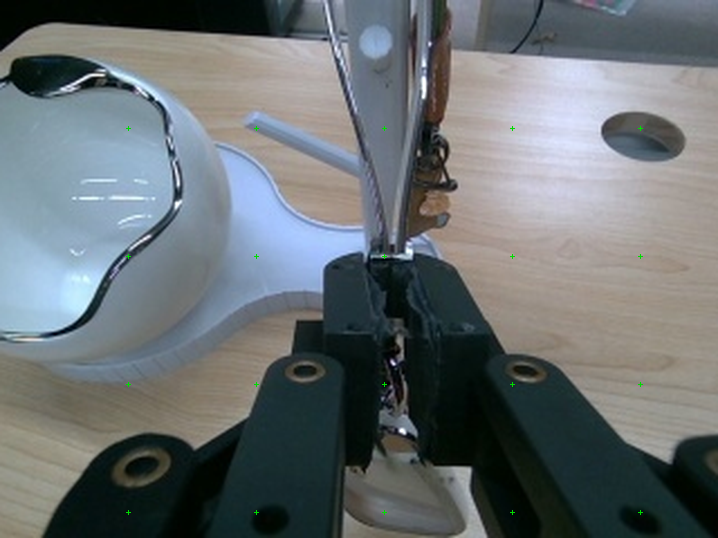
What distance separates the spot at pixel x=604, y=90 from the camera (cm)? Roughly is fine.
35 cm
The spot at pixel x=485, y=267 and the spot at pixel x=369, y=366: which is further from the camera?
the spot at pixel x=485, y=267
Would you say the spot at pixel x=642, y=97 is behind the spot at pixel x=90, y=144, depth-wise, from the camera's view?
yes
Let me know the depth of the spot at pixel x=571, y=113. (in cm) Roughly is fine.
34 cm
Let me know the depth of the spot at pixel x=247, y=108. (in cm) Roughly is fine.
36 cm
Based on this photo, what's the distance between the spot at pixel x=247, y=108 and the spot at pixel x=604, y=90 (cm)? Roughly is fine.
26 cm
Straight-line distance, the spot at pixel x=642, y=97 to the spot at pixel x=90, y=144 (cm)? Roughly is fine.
35 cm
